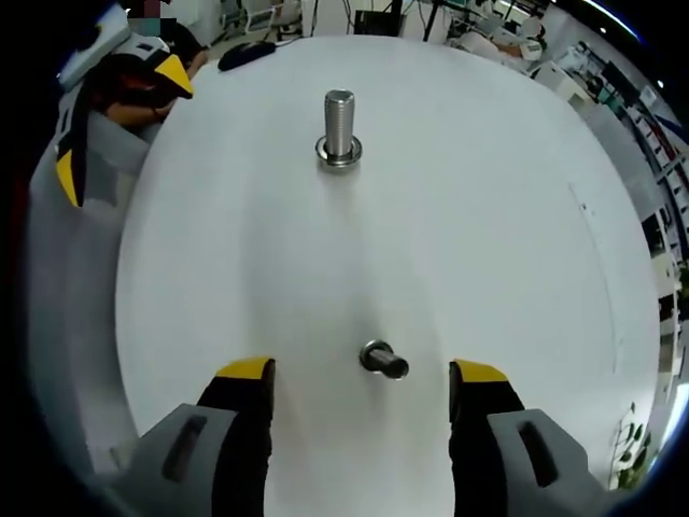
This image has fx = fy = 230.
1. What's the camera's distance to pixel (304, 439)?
11.4 centimetres
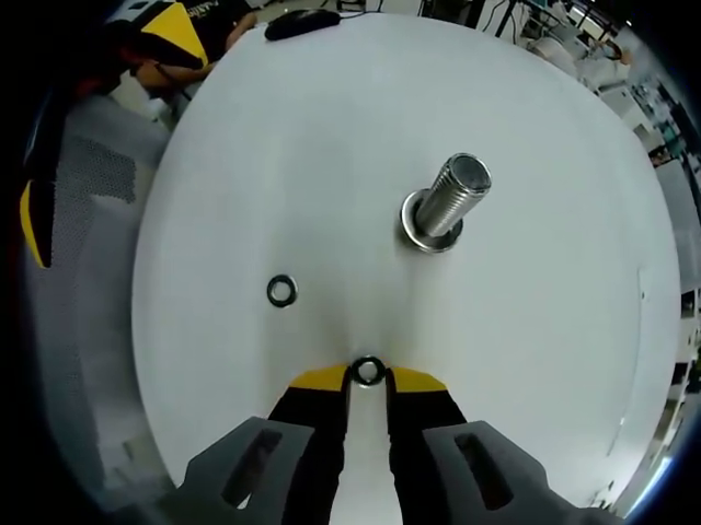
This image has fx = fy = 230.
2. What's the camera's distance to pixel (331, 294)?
13.0 centimetres
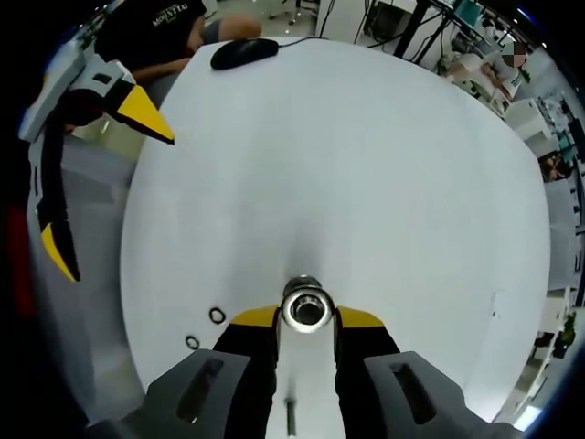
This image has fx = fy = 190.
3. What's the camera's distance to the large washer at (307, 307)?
12.0 centimetres
